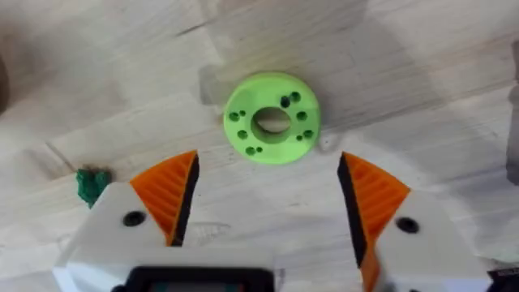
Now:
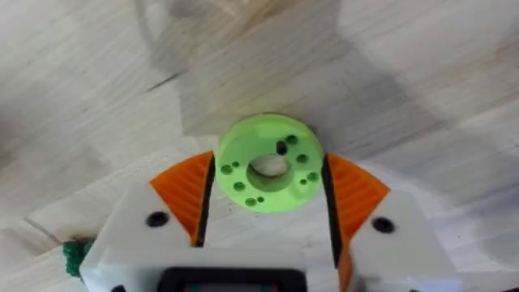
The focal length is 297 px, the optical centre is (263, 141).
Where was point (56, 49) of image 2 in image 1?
out of view
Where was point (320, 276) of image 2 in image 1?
[302, 236]
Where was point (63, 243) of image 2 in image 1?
[77, 170]
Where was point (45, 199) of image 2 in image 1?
[68, 126]
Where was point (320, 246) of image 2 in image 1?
[308, 206]
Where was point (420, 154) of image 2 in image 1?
[407, 130]
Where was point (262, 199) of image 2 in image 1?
[260, 150]
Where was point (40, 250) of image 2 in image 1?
[55, 175]
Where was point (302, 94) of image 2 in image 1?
[311, 58]
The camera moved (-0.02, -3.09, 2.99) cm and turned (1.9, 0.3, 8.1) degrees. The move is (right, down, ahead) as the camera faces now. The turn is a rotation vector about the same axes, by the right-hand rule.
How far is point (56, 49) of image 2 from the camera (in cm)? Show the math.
Match in image 1: out of view, so can't triangulate
Depth ≈ 20.5 cm
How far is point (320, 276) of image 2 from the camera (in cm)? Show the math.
Match in image 1: (302, 236)
Lens distortion: small
Without the rotation = (302, 236) rotated by (-1.9, -0.3, -8.1) degrees = (315, 240)
Disparity in y = 240 - 276 = -36 px
Pixels from centre = 240 - 141 = 99 px
Depth = (focal length * move down - pixels from centre * move ahead) / disparity = (297 * (-3.09) - 99 * 2.99) / (-36) = (-917.73 - 296.01) / (-36) = -1213.74 / (-36) = 33.7 cm
